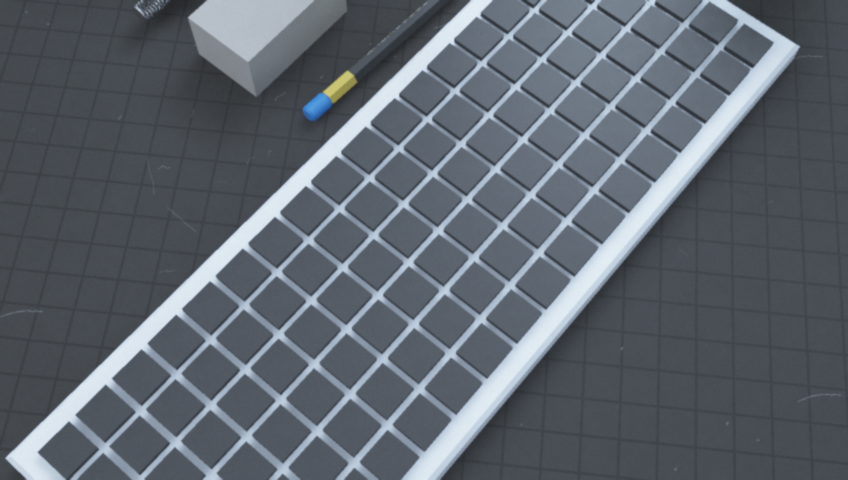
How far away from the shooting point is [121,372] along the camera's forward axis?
42.8 cm

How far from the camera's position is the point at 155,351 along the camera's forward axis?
435 millimetres

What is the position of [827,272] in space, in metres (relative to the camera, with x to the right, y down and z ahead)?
(0.171, 0.014, 0.467)

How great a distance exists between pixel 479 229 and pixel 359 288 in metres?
0.056

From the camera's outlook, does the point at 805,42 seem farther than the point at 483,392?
Yes

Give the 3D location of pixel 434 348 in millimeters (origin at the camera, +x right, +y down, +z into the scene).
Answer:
(4, 43, 434)

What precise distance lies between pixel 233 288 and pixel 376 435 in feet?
0.274

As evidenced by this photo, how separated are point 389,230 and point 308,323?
52 millimetres

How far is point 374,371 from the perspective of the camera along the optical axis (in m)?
0.433

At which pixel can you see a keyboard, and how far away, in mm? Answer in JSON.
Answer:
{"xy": [422, 251], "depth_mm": 451}

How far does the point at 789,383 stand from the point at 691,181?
0.319 feet

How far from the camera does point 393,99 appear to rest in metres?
0.482

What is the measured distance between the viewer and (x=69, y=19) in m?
0.519

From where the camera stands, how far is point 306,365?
431mm

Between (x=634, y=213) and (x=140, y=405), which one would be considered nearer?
(x=140, y=405)

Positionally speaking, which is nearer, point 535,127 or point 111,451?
point 111,451

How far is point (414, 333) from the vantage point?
0.436 metres

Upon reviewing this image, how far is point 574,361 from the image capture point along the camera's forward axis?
17.70 inches
